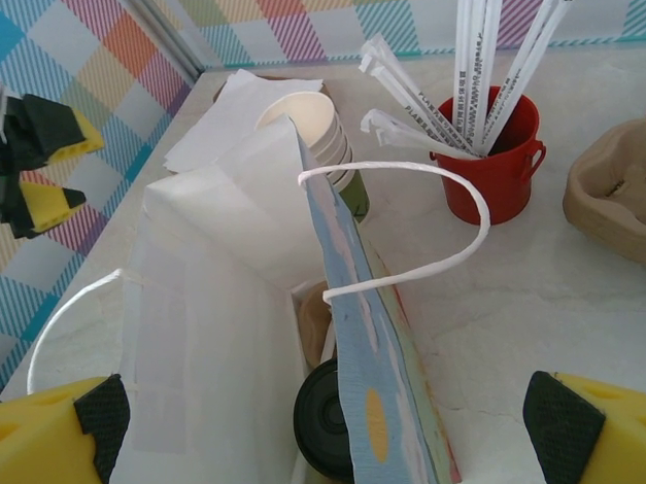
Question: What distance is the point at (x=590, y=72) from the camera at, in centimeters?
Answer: 49.5 cm.

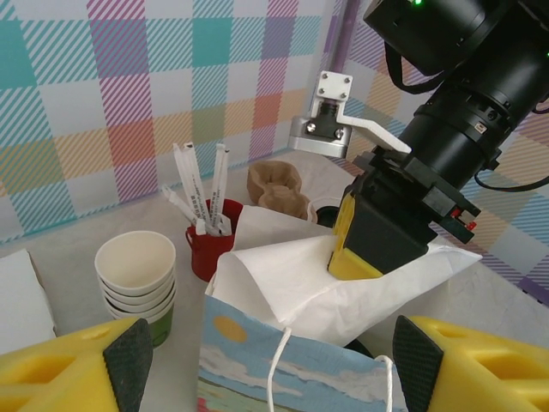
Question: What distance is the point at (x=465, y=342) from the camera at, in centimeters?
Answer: 7.2 cm.

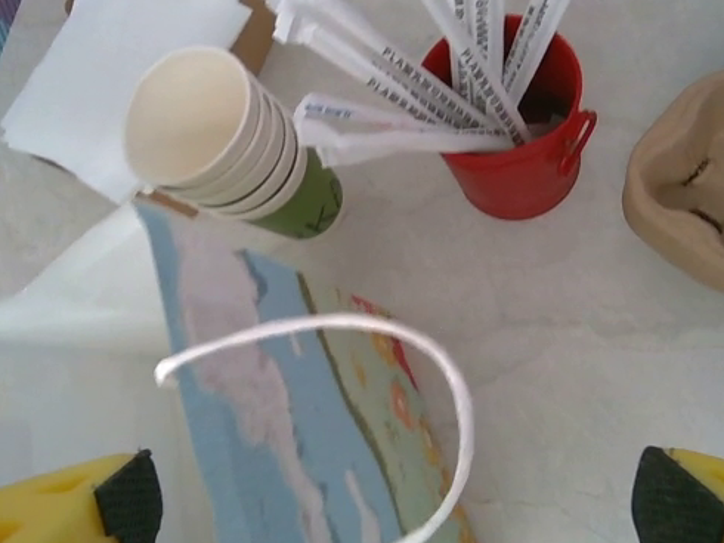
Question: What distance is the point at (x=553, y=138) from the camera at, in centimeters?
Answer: 31.6 cm.

